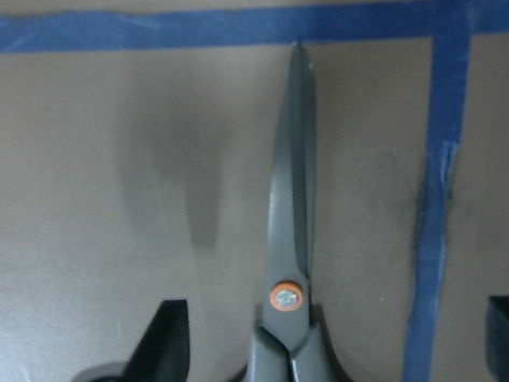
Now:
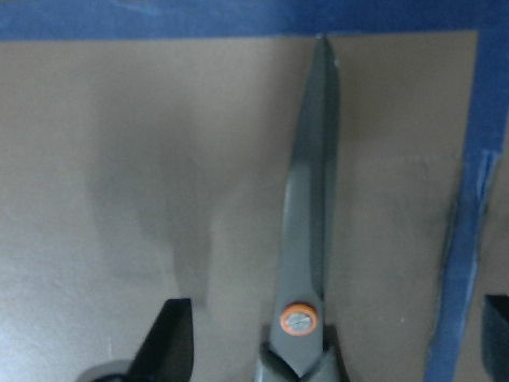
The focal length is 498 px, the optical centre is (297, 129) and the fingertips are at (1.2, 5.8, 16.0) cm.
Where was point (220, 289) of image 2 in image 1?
[217, 271]
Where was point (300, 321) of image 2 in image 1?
[287, 298]
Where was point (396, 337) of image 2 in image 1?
[377, 315]
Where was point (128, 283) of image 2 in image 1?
[135, 266]
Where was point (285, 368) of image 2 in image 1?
[276, 343]
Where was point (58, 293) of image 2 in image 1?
[73, 276]
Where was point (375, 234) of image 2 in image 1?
[352, 218]
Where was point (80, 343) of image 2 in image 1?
[93, 323]
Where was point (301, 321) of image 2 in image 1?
[289, 297]
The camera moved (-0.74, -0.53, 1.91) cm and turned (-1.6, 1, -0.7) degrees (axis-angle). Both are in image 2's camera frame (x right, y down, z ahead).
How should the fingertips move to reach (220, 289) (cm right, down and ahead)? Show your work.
Match in image 1: (217, 271)
Lens distortion: small
With the camera's turn undone = (217, 271) rotated by (1.6, -1, 0.7) degrees = (207, 255)
Parallax in y = 255 - 289 = -34 px
Pixels from centre = 255 - 129 = 126 px
Depth = (focal length * move down - pixels from centre * move ahead) / parallax = (498 * (-0.53) - 126 * 1.91) / (-34) = (-263.94 - 240.66) / (-34) = -504.6 / (-34) = 14.8 cm
Right of the camera = (x - centre x) * depth / focal length = (220 - 297) * 14.8 / 498 = -2.3 cm
Down from the camera = (y - centre y) * depth / focal length = (289 - 129) * 14.8 / 498 = 4.8 cm
Offset = (right, down, depth) - fingertips = (-2.3, 4.8, 14.8) - (1.2, 5.8, 16.0) = (-3.5, -1.0, -1.2) cm
If I closed now, would that point be between the fingertips? maybe
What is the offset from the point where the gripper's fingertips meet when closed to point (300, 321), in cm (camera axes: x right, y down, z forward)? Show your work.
Match in image 1: (287, 298)
Lens distortion: small
With the camera's turn undone = (287, 298) rotated by (1.6, -1, 0.7) degrees = (276, 283)
Parallax in y = 283 - 321 = -38 px
Pixels from centre = 283 - 129 = 154 px
Depth = (focal length * move down - pixels from centre * move ahead) / parallax = (498 * (-0.53) - 154 * 1.91) / (-38) = (-263.94 - 294.14) / (-38) = -558.08 / (-38) = 14.7 cm
Right of the camera = (x - centre x) * depth / focal length = (300 - 297) * 14.7 / 498 = 0.1 cm
Down from the camera = (y - centre y) * depth / focal length = (321 - 129) * 14.7 / 498 = 5.7 cm
Offset = (right, down, depth) - fingertips = (0.1, 5.7, 14.7) - (1.2, 5.8, 16.0) = (-1.1, -0.1, -1.3) cm
If I closed now, would that point be between the fingertips? yes
